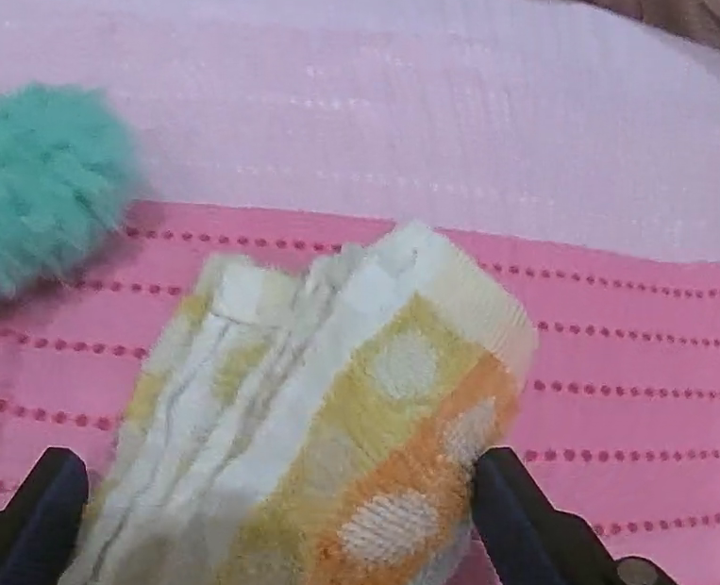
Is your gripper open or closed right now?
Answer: Open, fingers apart
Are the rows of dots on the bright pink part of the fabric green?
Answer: No, the rows of dots are a dark pink or red color.
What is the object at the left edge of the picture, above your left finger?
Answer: It is a fluffy teal ball that looks like a pom-pom.
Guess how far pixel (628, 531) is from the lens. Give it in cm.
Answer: 12.7cm
